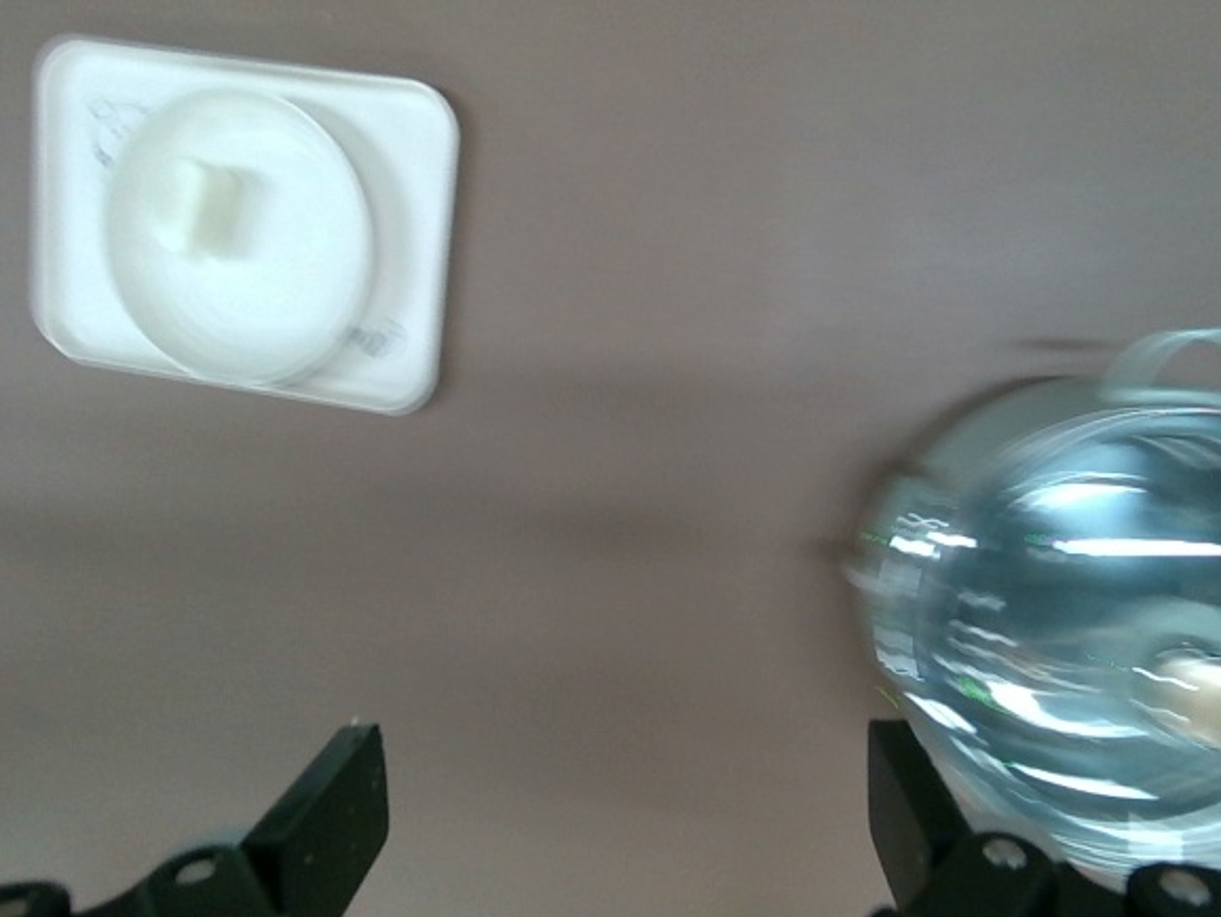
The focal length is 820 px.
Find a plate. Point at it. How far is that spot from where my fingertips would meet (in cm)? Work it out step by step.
Where the fingertips would meet: at (627, 736), depth ≈ 16.4 cm
Plate: at (191, 298), depth ≈ 58.3 cm
Forward = object depth - fingertip depth = 58.3 - 16.4 = 41.9 cm
Right of the fingertips ≈ -34.2 cm
Down from the fingertips ≈ -16.0 cm
Distance = sqrt(forward^2 + right^2 + down^2) = sqrt(41.9^2 + (-34.2)^2 + (-16.0)^2) = 56.4 cm
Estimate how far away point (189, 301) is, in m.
0.58
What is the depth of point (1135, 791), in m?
0.45
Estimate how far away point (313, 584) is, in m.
0.60
